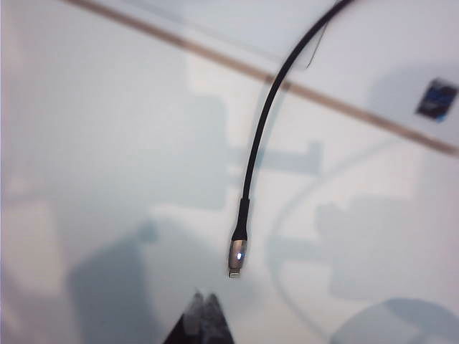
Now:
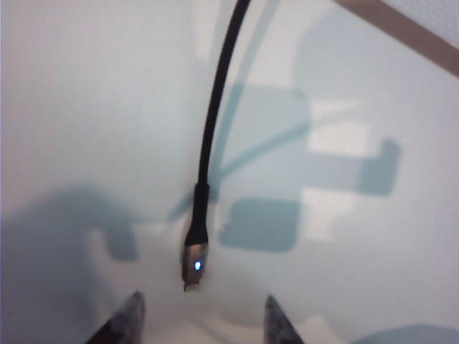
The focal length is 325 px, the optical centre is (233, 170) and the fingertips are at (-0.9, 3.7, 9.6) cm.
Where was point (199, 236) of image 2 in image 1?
[241, 234]
